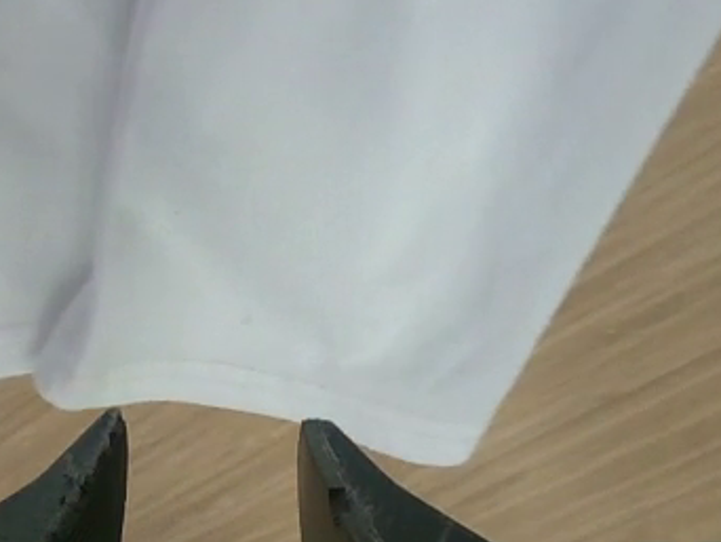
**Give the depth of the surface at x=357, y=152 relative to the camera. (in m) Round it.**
around 0.20 m

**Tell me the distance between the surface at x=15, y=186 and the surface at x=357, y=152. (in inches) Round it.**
around 3 in

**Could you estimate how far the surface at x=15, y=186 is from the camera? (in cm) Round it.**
around 20 cm

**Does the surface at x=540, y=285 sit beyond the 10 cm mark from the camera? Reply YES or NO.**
YES

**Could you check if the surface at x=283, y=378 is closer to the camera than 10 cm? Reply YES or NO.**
NO

